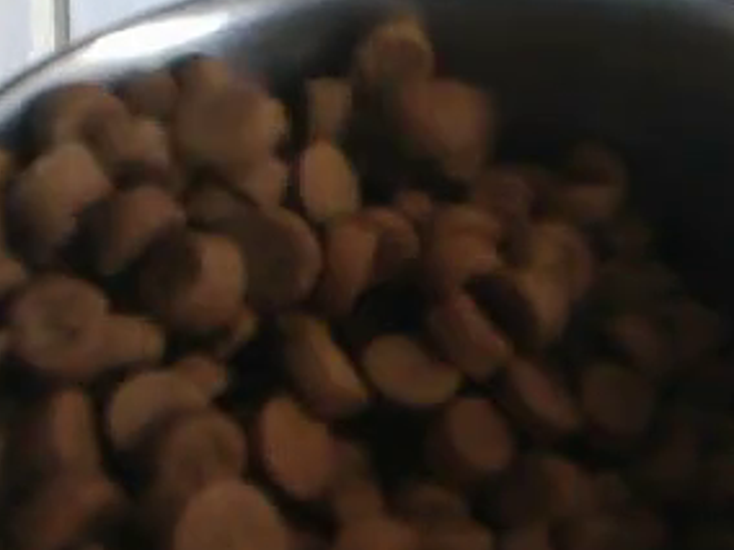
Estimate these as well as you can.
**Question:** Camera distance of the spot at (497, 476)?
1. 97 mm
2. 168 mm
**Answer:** 1

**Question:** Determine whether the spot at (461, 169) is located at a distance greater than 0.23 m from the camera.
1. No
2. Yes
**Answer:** 1

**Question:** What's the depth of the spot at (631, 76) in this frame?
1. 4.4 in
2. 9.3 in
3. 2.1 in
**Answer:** 1

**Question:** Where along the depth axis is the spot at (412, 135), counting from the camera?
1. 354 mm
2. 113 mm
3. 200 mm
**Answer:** 2

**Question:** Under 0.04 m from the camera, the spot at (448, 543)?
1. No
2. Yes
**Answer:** 1

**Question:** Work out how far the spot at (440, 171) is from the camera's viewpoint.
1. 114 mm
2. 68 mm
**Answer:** 1

